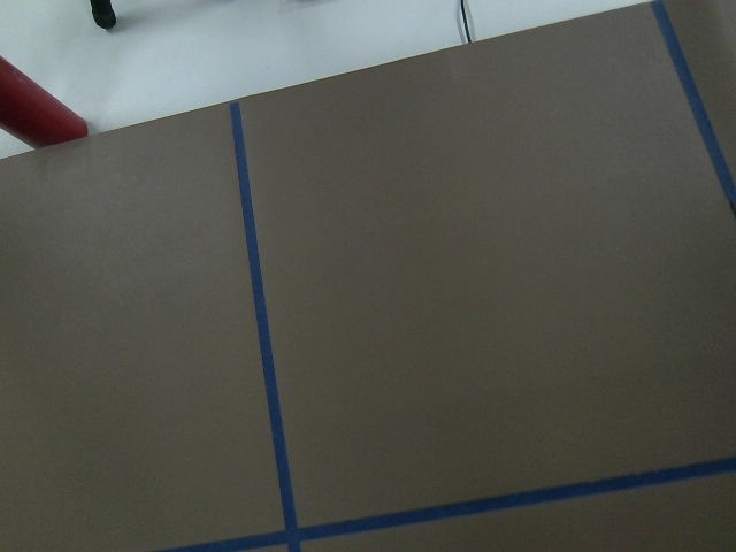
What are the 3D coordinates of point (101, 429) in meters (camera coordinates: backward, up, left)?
(-0.462, -0.130, 0.231)

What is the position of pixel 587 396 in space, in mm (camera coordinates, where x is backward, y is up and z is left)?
(-410, -90, -167)

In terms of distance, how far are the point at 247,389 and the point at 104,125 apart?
403 millimetres

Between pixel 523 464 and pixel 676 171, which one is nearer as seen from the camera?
pixel 523 464

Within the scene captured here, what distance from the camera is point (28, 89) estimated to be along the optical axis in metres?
0.527

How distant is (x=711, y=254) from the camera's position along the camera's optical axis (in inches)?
16.52

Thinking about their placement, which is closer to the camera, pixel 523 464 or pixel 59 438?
pixel 523 464

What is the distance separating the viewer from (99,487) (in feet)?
1.480

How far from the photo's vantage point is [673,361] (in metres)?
0.406

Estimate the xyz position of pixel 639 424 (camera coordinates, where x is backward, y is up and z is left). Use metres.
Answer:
(-0.400, -0.109, -0.203)

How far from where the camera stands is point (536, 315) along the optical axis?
42.9cm

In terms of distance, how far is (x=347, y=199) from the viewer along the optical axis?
47.7cm

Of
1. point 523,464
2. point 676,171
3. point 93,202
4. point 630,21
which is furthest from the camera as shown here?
point 93,202

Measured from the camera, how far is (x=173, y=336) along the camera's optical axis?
18.58 inches

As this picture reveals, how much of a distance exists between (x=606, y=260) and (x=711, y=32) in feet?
0.746

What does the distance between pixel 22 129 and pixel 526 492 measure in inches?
22.76

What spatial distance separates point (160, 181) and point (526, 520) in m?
0.431

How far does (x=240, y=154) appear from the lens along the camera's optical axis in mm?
503

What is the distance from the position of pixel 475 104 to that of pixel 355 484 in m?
0.340

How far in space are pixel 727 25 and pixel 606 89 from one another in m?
0.118

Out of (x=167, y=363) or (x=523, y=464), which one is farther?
(x=167, y=363)

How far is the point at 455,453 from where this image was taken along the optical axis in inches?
16.33

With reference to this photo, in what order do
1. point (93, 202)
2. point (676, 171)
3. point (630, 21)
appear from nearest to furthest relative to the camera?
point (676, 171) → point (630, 21) → point (93, 202)
